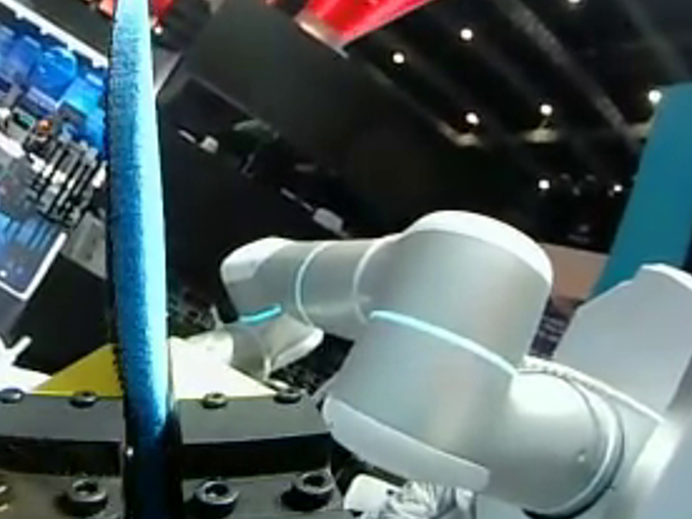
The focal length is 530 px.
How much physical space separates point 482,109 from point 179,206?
539.3cm

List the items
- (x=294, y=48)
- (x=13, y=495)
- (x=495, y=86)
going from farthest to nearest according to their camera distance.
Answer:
(x=495, y=86), (x=294, y=48), (x=13, y=495)

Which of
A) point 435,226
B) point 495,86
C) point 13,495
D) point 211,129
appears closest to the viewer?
point 13,495

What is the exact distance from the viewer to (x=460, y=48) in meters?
5.927

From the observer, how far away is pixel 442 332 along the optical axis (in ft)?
1.102

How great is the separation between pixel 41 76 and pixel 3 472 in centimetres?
620.0

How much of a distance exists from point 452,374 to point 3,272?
3.986m

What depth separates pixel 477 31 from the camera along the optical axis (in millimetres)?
5543

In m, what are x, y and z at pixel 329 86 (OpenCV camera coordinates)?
(-0.058, -0.784, 2.356)

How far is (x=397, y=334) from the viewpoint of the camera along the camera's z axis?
34.7 centimetres

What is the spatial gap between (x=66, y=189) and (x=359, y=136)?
153.08 inches

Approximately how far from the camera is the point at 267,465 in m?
0.084

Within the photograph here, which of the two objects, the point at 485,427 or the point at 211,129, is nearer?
the point at 485,427

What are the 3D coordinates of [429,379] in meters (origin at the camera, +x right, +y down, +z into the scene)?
(0.056, 0.076, 0.331)

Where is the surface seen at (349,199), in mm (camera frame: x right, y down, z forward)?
(19, -294, 2635)

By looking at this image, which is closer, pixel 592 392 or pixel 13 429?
pixel 13 429

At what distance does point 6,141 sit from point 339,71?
425.8cm

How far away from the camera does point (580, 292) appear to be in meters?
6.060

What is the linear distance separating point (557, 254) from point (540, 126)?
5.430 feet

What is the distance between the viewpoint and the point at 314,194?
8.917ft

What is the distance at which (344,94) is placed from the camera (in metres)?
2.398

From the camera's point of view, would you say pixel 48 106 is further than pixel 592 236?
No

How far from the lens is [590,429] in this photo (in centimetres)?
35.0
